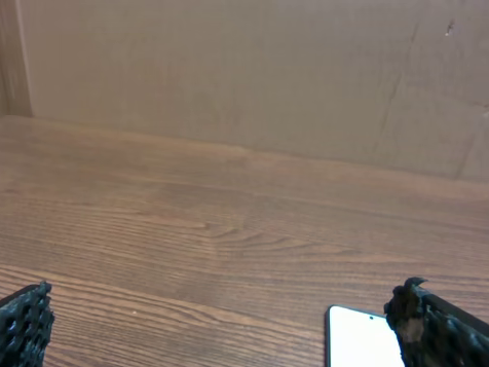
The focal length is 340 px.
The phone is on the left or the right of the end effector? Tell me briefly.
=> Hmm, right.
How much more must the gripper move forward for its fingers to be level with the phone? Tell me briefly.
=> Something like 11.7 cm.
